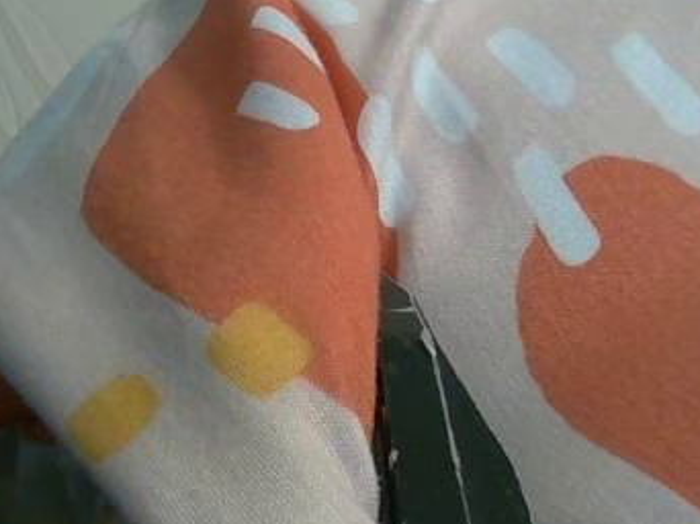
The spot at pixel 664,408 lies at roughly 9cm from the camera.
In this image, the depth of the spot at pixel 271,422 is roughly 7cm.
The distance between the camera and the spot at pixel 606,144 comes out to 11cm.
